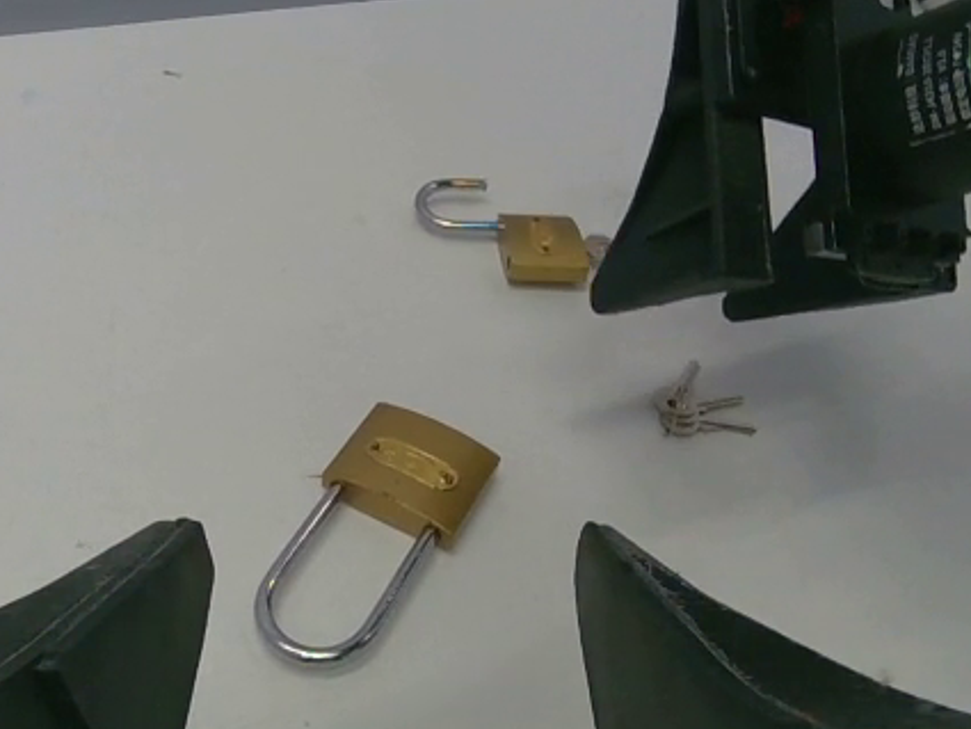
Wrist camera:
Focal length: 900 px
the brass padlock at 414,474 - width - 4.5 centimeters.
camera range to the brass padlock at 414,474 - 34.4 centimeters.
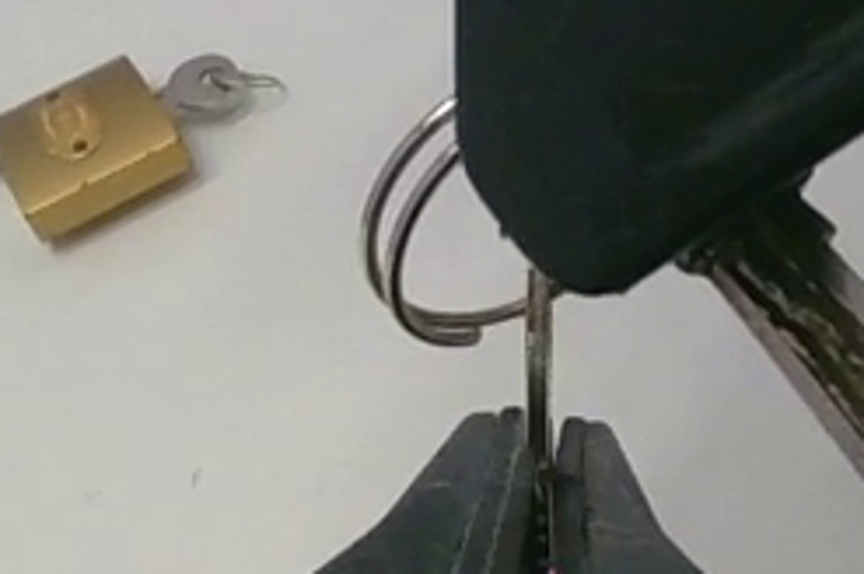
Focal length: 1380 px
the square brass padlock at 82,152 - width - 4.0 centimeters.
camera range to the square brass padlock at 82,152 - 31.8 centimeters.
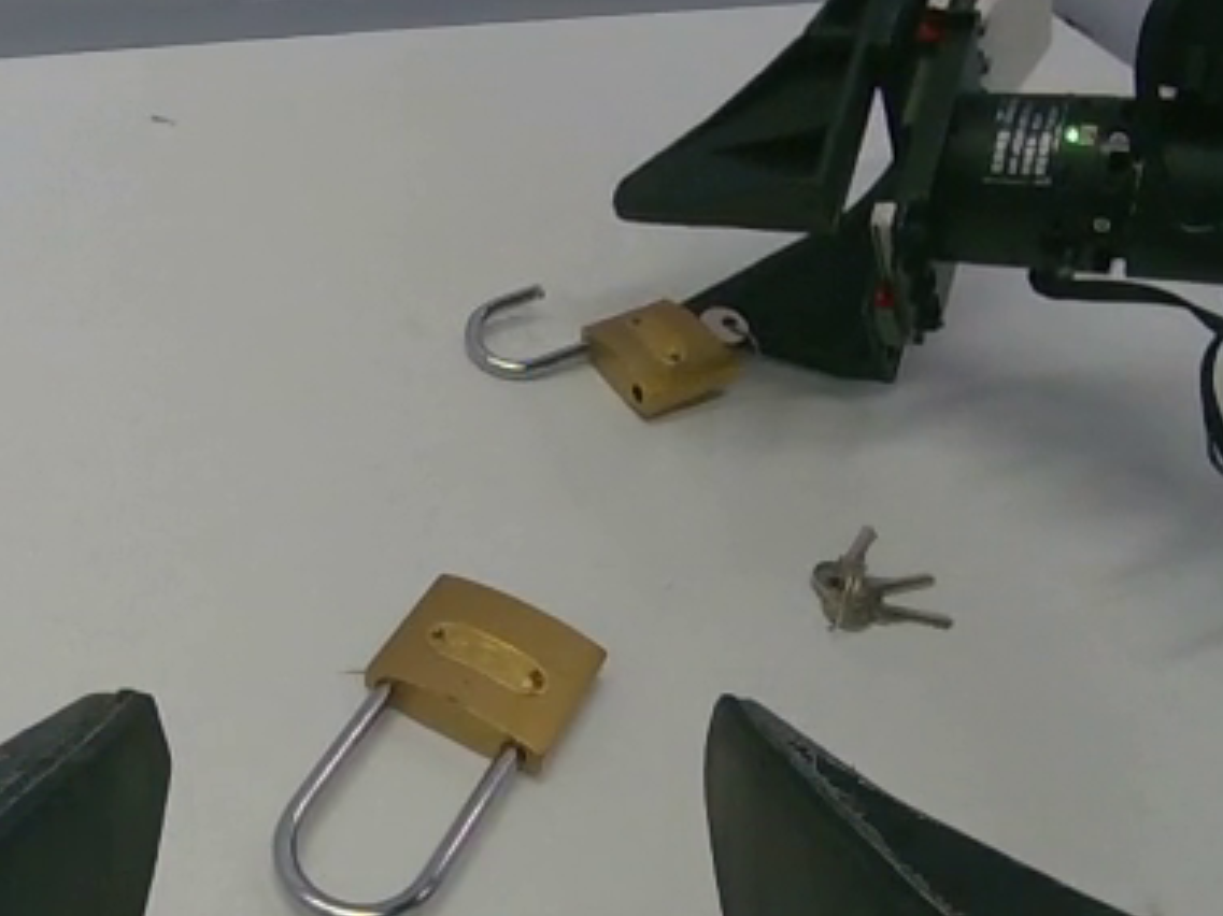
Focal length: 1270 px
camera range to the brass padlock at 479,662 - 36.0 centimeters.
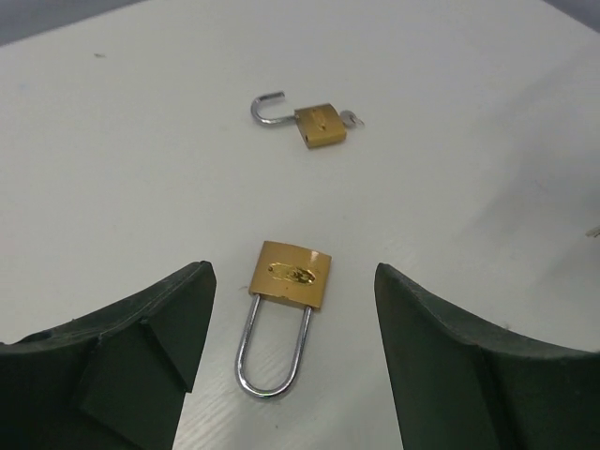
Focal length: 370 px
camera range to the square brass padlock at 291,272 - 28.4 centimeters.
